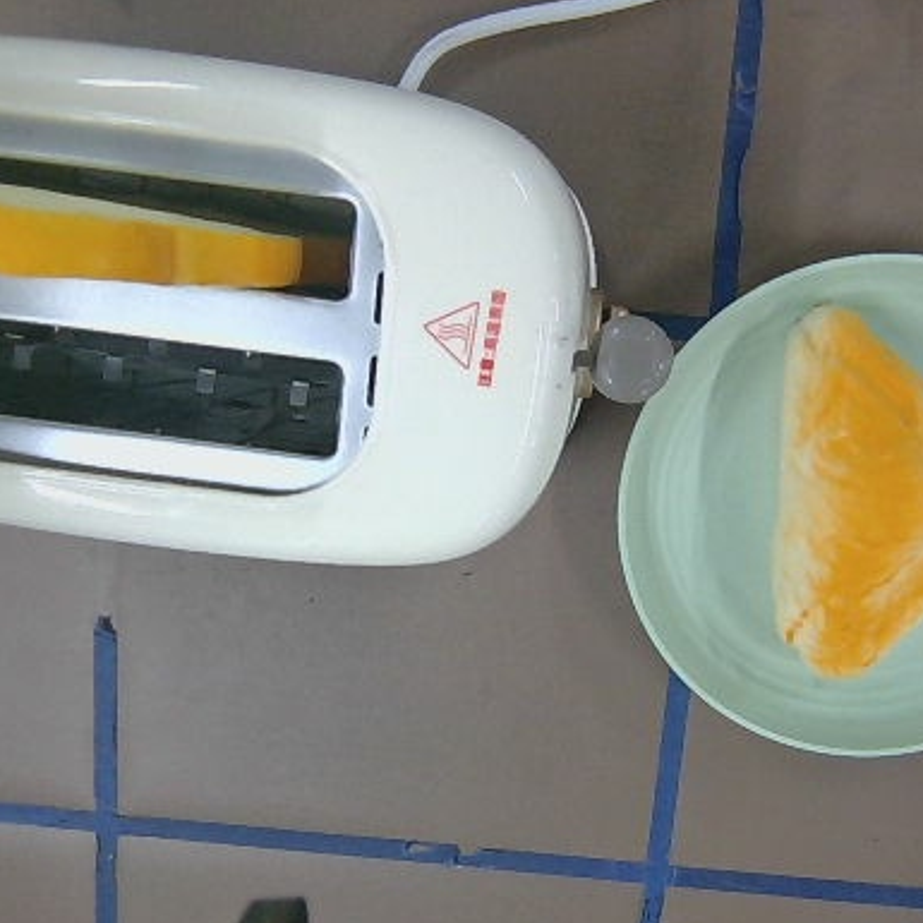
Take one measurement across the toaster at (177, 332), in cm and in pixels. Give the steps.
Physical span ~ 12.6 cm
Opposite edges: (151, 542), (211, 61)
Apparent span = sqrt((211 - 151)**2 + (542 - 61)**2) = 485 px
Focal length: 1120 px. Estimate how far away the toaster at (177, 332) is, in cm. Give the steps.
Distance = focal length * physical span / apparent span = 1120 * 12.6 / 485 = 29.1 cm
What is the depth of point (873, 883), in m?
0.485
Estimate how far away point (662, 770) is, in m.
0.478
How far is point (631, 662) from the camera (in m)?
0.469
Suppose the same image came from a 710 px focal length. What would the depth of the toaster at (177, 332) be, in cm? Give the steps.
Distance = focal length * physical span / apparent span = 710 * 12.6 / 485 = 18.4 cm
